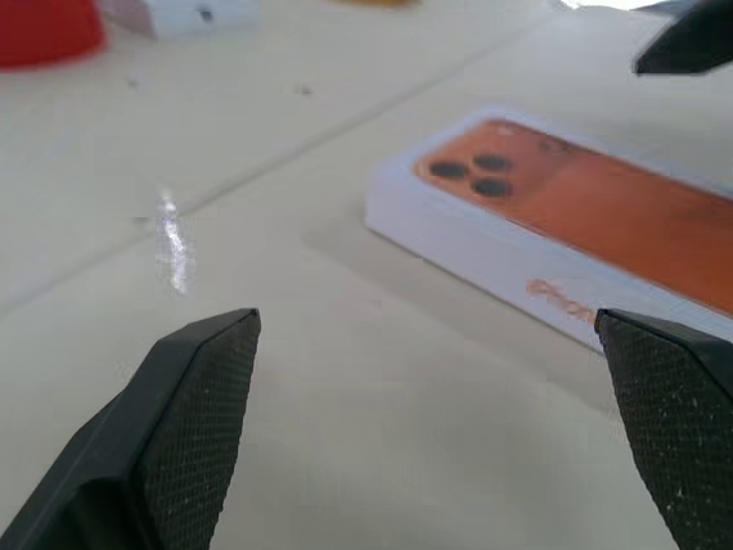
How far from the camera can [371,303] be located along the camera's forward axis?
0.607 feet

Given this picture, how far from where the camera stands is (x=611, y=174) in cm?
21.5

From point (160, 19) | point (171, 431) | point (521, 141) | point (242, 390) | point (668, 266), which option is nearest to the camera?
point (171, 431)

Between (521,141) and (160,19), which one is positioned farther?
(160,19)

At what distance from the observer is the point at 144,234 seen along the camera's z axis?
0.212 meters

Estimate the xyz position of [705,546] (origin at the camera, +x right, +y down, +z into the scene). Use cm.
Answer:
(4.6, 3.7, 6.6)

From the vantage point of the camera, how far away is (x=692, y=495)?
0.227 ft

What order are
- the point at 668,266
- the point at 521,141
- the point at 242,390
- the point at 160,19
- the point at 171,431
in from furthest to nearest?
the point at 160,19
the point at 521,141
the point at 668,266
the point at 242,390
the point at 171,431

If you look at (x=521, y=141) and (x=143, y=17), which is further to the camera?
(x=143, y=17)

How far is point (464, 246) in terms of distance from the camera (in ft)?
0.626

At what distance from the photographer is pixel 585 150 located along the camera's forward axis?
9.04 inches

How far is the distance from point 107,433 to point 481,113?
0.236 metres

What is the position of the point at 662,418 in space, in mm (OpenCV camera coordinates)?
(46, 23, 77)

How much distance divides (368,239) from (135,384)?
0.155 m

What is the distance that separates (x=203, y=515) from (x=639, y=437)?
0.071 meters

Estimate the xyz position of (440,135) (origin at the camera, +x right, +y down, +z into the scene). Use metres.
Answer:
(0.034, -0.065, 0.234)

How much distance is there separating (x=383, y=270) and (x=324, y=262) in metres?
0.024

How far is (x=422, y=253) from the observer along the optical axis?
0.677 feet

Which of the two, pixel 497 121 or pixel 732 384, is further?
pixel 497 121

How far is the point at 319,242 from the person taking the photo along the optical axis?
0.213 meters

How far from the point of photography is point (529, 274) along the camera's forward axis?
17.7cm

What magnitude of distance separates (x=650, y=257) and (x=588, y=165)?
6.5 cm
